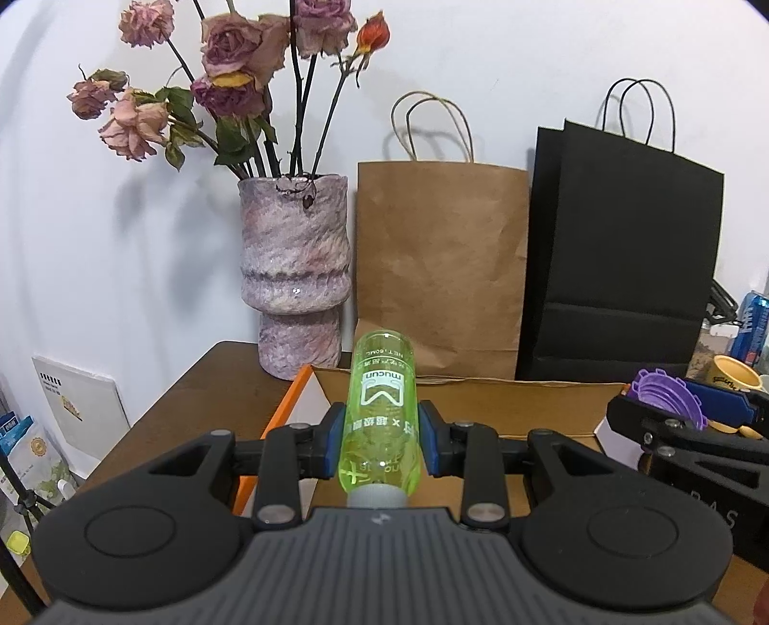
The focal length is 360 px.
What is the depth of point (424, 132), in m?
0.41
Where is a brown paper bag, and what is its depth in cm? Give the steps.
Position in the image: (441, 231)
Edges: (356, 230), (526, 238)
Span in pixels = √((526 - 356)² + (238 - 230)²) = 170 px
True span ≈ 20.3 cm
Depth = focal length · true span / span in pixels = 360 · 20.3 / 170 = 43.0 cm
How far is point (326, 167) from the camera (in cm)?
43.6
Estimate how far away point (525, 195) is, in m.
0.38
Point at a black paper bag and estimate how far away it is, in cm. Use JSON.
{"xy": [626, 218], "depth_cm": 31.6}
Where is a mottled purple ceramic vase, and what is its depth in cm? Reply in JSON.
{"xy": [294, 265], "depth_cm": 35.8}
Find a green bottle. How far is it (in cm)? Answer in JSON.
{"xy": [380, 458], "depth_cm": 11.9}
